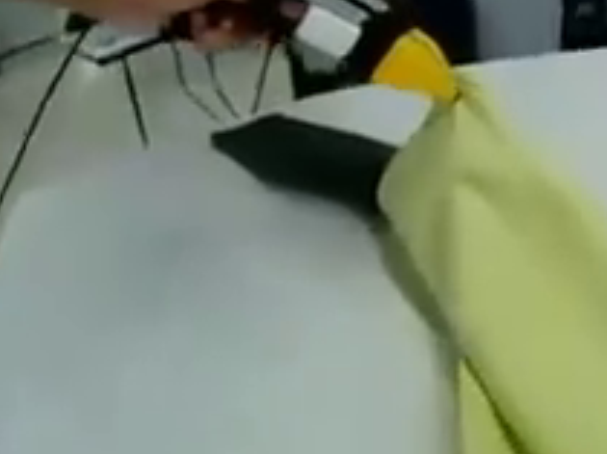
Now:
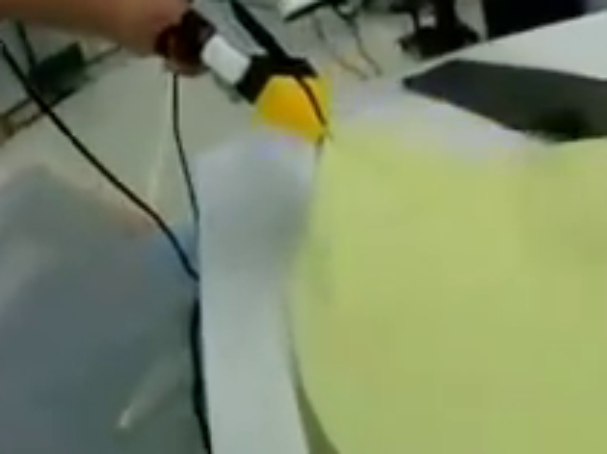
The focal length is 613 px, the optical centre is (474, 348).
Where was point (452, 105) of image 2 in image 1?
[249, 168]
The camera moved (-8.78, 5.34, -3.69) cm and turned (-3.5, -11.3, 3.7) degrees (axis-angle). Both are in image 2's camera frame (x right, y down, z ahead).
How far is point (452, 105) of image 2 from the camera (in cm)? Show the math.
Match in image 1: (249, 168)
Lens distortion: too large to triangulate
Depth ≈ 55.2 cm
